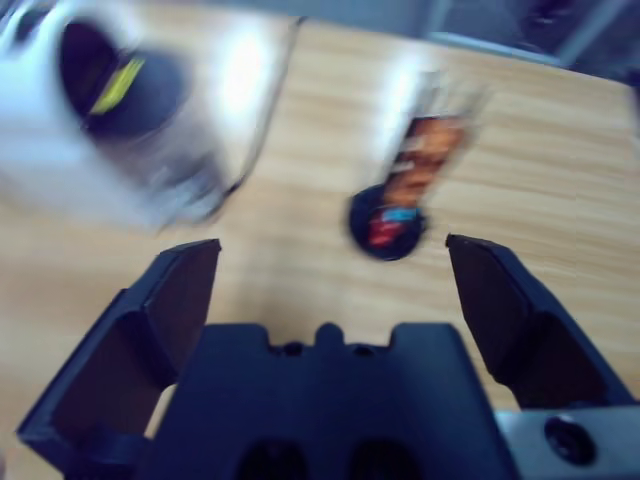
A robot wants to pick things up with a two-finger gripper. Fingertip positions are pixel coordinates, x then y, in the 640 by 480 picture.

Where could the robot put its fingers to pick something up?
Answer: [[390, 123], [468, 157]]

